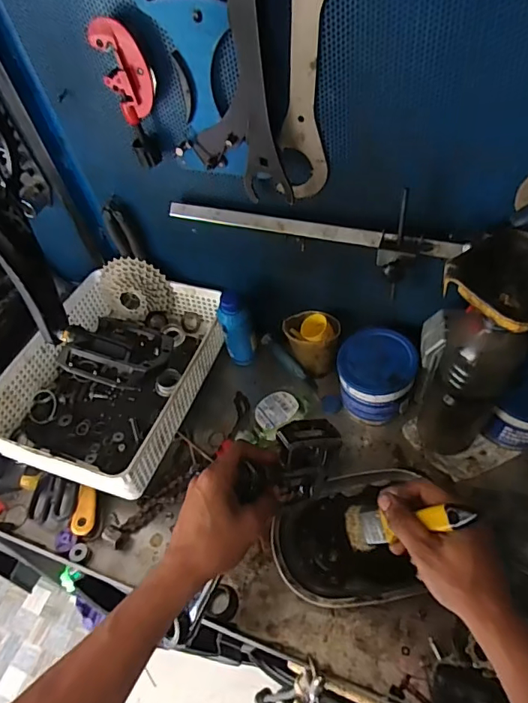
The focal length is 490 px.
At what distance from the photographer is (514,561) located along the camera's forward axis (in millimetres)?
560

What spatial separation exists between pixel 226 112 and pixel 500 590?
51.9 cm

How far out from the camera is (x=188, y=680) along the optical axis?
1.278 m

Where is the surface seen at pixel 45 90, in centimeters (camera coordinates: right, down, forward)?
(-26.3, -31.4, 58.3)

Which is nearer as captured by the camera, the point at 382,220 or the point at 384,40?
the point at 384,40

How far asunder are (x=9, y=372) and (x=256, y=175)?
1.425ft

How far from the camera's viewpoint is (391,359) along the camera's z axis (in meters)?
0.634

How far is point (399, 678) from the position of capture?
20.00 inches

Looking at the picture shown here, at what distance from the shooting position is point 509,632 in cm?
37.7

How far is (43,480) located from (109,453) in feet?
0.351

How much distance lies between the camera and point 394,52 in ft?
1.416

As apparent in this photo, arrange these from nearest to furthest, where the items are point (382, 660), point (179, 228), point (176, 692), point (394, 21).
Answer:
point (394, 21)
point (382, 660)
point (179, 228)
point (176, 692)

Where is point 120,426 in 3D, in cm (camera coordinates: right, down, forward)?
(-20.6, 10.7, 69.6)

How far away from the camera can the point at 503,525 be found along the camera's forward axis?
0.581 metres

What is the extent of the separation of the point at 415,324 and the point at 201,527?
383mm

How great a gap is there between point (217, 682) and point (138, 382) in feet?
3.761

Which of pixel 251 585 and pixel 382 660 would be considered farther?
pixel 251 585

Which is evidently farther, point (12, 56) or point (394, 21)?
point (12, 56)

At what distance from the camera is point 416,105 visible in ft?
1.499

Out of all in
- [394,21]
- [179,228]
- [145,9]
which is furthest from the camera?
[179,228]

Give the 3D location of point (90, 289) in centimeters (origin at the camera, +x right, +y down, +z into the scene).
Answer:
(-28.5, -10.2, 79.7)

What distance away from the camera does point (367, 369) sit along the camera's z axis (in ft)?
2.092

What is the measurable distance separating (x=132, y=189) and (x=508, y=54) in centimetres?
47.5
